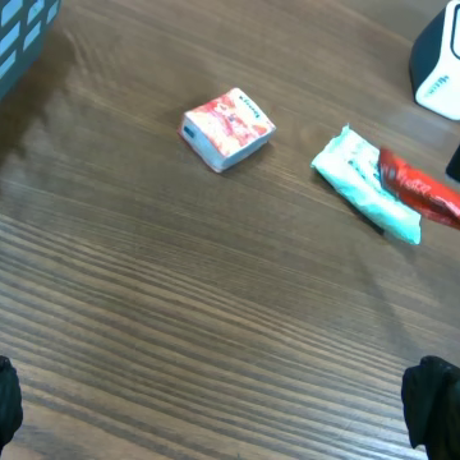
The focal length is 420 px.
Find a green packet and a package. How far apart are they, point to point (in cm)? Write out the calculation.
Green packet: pixel (346, 164), depth: about 38.6 cm
Package: pixel (226, 128), depth: about 35.2 cm
Offset in the image plane: about 11.5 cm
Depth offset = 38.6 - 35.2 = 3.4 cm
Total distance = sqrt(offset in the image plane^2 + depth offset^2) = sqrt(11.5^2 + 3.4^2) = 12.0 cm
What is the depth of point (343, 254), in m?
0.369
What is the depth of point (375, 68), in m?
0.546
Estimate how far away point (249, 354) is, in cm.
29.3
